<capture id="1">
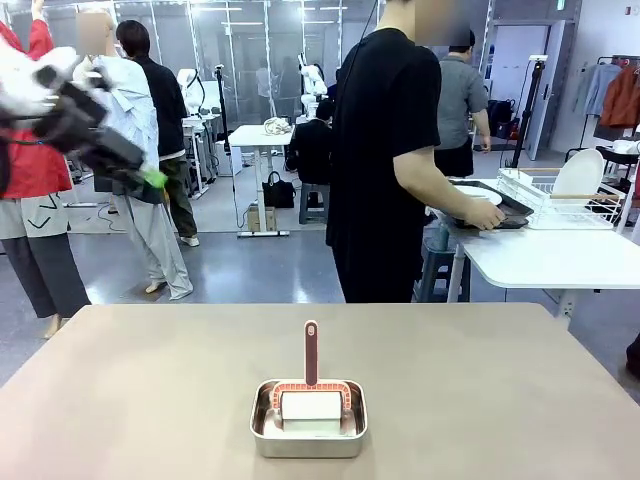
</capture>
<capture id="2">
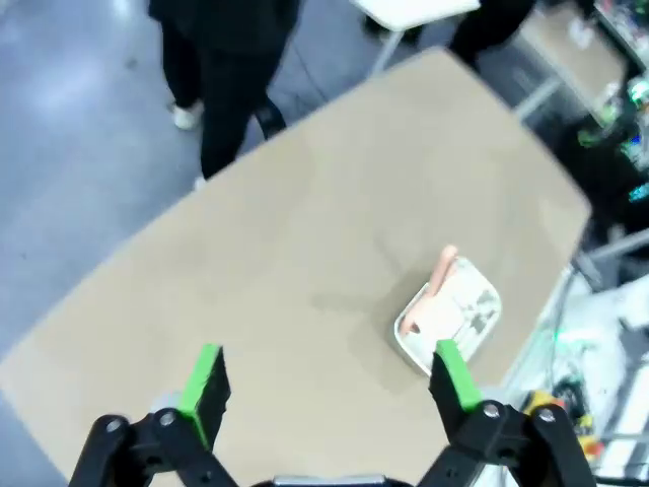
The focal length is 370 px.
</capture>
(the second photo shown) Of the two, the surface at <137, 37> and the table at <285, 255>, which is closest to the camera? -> the table at <285, 255>
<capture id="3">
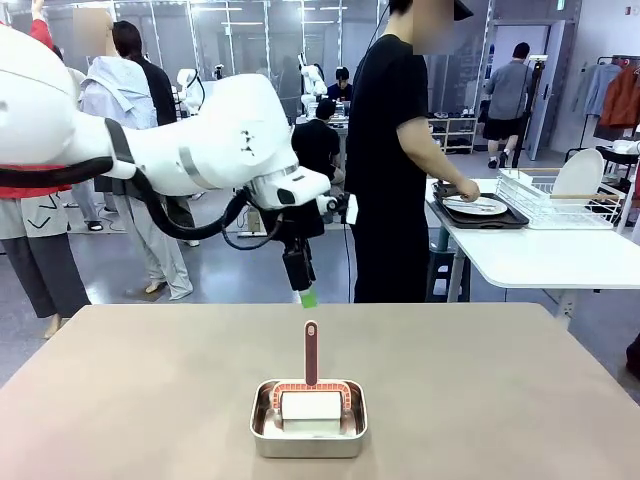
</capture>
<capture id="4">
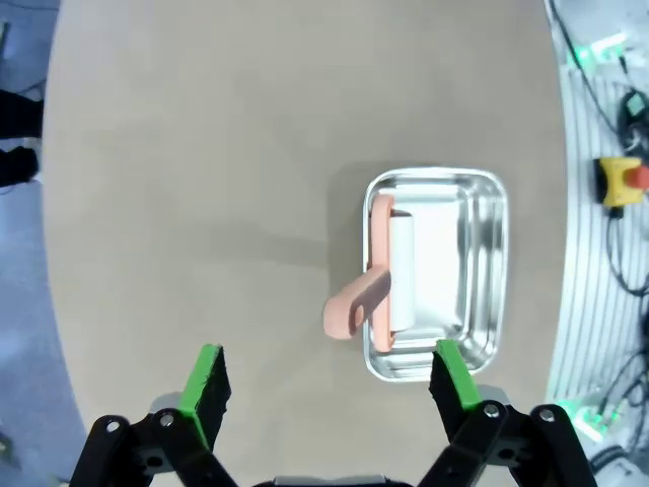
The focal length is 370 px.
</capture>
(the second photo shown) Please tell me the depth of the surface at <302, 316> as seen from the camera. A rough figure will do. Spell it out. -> five hundred thirty-four millimetres
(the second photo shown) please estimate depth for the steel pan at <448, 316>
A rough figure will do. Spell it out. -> five hundred ninety-two millimetres
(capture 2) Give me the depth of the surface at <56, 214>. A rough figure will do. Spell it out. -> one thousand two hundred forty-eight millimetres
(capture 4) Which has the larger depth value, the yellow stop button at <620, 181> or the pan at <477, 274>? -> the yellow stop button
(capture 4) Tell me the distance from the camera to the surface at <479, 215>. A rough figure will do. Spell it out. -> three hundred thirty-two millimetres
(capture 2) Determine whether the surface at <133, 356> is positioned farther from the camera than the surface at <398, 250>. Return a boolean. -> false
